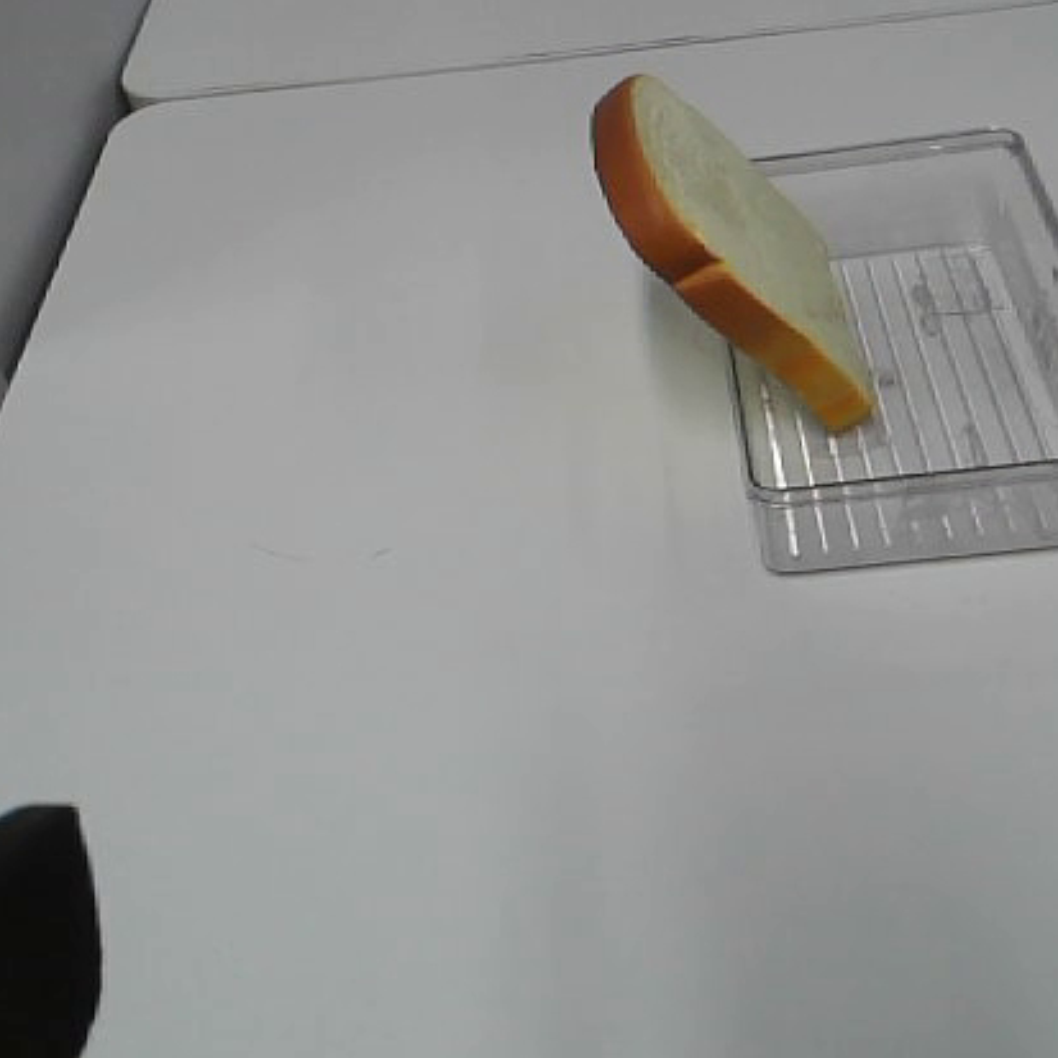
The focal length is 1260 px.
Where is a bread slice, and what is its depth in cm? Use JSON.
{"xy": [700, 213], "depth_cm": 43.3}
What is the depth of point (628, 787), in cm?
39.9
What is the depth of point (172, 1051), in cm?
36.1
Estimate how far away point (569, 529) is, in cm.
47.2
